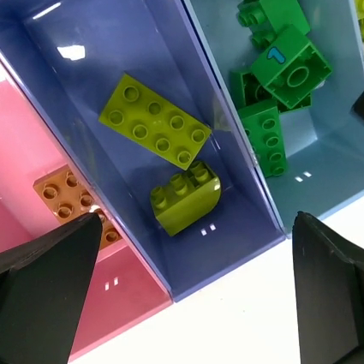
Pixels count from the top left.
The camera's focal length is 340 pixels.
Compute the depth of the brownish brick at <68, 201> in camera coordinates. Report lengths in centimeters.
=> 22.2 cm or so.
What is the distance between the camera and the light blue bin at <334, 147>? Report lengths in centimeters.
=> It's about 23.4 cm away.
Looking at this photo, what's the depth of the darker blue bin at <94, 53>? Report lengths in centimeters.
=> 20.0 cm from the camera.
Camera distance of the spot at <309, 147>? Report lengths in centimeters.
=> Somewhere near 25.1 cm.
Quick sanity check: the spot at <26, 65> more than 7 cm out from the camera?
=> yes
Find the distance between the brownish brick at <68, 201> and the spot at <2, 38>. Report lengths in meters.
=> About 0.108 m, straight-line.
